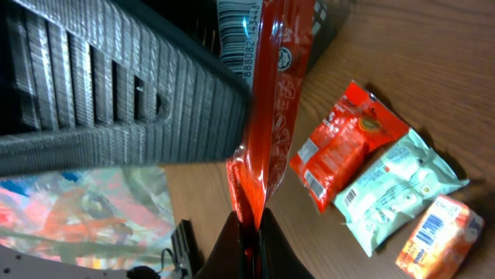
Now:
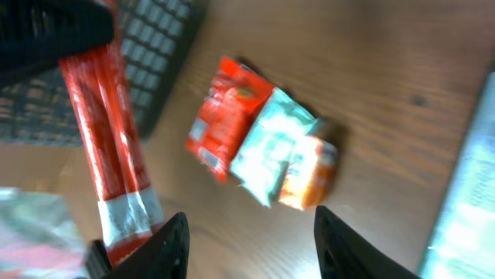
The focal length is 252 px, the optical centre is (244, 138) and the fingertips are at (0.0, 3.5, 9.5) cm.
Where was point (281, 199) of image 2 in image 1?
[399, 262]
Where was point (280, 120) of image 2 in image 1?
[411, 168]
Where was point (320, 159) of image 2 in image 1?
[463, 232]
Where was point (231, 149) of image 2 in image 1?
[340, 182]
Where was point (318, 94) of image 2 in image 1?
[469, 148]
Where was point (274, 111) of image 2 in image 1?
[406, 156]
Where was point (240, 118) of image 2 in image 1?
[358, 151]
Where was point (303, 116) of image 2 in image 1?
[444, 172]
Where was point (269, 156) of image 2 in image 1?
[388, 203]
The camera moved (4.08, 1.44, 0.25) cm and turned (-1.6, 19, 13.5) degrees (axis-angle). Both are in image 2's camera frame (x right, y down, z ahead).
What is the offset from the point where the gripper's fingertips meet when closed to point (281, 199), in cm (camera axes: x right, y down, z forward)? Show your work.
In image 1: (399, 262)
Lens distortion: small
Corrected for the turn = (399, 262) rotated by (1.6, -19, -13.5) degrees = (319, 212)
Shift in x = 319 - 281 = 38 px
Pixels from centre = 319 - 244 = 75 px
Depth = (focal length × move right - pixels from centre × move ahead) / shift = (252 × 4.08 - 75 × 0.25) / 38 = (1028.16 - 18.75) / 38 = 1009.41 / 38 = 26.6 cm
Right of the camera = (x - centre x) × depth / focal length = (281 - 244) × 26.6 / 252 = 3.9 cm
Down from the camera = (y - centre y) × depth / focal length = (199 - 138) × 26.6 / 252 = 6.4 cm
Offset = (right, down, depth) - fingertips = (3.9, 6.4, 26.6) - (0.0, 3.5, 9.5) = (3.9, 2.9, 17.1) cm
Between the fingers? no
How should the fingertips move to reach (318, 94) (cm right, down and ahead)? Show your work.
In image 1: (469, 148)
Lens distortion: small, but the point shifts too little to triangulate reliably
Depth ≈ 31.5 cm
Right of the camera = (x - centre x) × depth / focal length = (318 - 244) × 31.5 / 252 = 9.2 cm
Down from the camera = (y - centre y) × depth / focal length = (94 - 138) × 31.5 / 252 = -5.5 cm
Offset = (right, down, depth) - fingertips = (9.2, -5.5, 31.5) - (0.0, 3.5, 9.5) = (9.2, -9.0, 22.0) cm
Between the fingers? no
